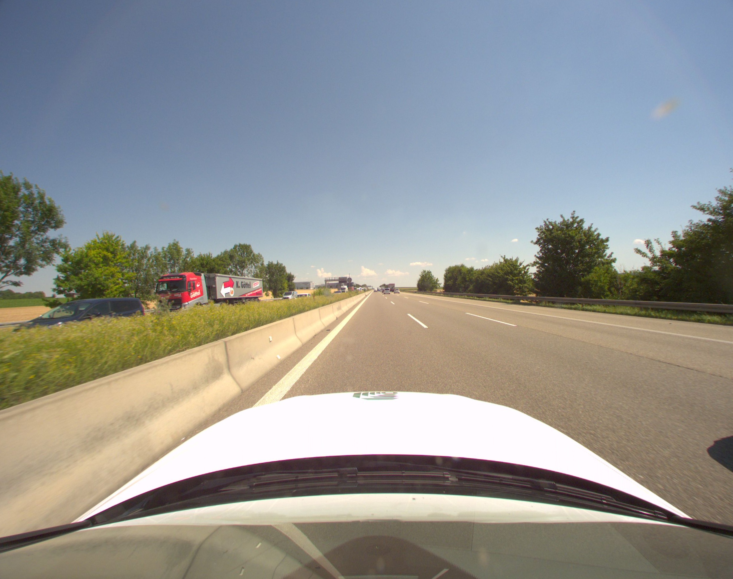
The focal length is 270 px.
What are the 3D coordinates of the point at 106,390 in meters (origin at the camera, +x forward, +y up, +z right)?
(2.32, -0.86, -2.25)

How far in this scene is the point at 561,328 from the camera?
1022cm

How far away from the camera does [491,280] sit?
39.3 metres

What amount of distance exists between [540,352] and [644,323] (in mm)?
8566

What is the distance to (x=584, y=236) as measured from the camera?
2245 centimetres

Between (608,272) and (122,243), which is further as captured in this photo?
(122,243)

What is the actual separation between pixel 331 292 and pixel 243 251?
38.4 meters

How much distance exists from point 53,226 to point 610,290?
136 ft

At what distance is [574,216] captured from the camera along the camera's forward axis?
23555 mm

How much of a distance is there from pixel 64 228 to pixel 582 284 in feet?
134

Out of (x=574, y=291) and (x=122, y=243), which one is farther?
(x=122, y=243)

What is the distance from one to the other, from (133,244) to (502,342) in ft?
118

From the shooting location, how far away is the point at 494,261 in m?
40.1

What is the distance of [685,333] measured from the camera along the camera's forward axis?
871 cm

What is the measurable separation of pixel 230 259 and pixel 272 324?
46.3 meters

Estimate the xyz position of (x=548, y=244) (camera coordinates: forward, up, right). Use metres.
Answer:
(25.78, 4.01, 16.62)

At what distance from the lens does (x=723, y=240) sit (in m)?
12.8

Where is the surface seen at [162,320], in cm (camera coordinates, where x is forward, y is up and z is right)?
(480, -56, -366)

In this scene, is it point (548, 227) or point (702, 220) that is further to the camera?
point (548, 227)

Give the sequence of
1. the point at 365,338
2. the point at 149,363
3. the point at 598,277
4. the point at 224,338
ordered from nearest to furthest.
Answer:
the point at 149,363 < the point at 224,338 < the point at 365,338 < the point at 598,277

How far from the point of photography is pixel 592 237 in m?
22.0

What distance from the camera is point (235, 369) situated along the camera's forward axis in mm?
4300

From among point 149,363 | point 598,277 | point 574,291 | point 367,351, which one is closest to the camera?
point 149,363
